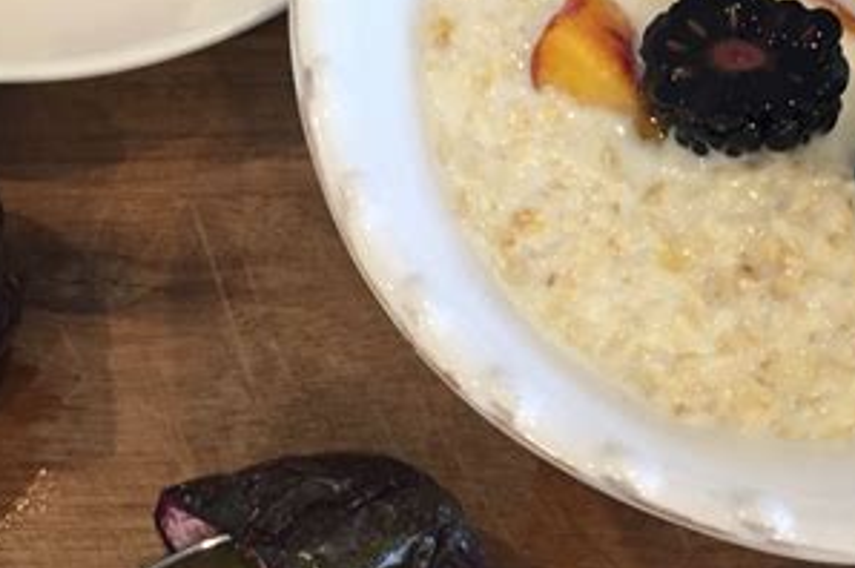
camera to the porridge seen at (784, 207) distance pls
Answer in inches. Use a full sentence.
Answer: The estimated depth of the porridge seen at (784, 207) from the camera is 14.9 inches.
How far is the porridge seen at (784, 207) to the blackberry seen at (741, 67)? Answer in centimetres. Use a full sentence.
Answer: The segment joining the porridge seen at (784, 207) and the blackberry seen at (741, 67) has a length of 2.4 centimetres.
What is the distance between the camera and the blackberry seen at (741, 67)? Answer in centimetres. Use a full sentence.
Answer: The distance between the lens and the blackberry seen at (741, 67) is 36.6 centimetres.
